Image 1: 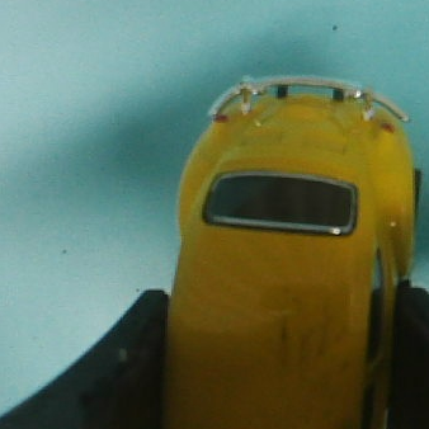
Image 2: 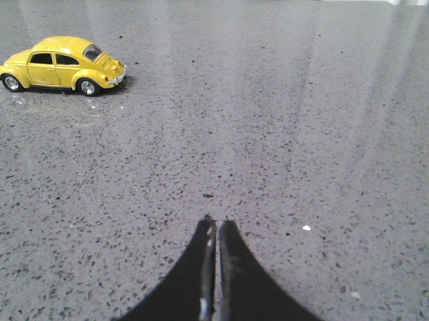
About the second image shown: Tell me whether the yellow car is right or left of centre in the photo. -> Left.
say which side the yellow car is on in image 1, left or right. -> Right.
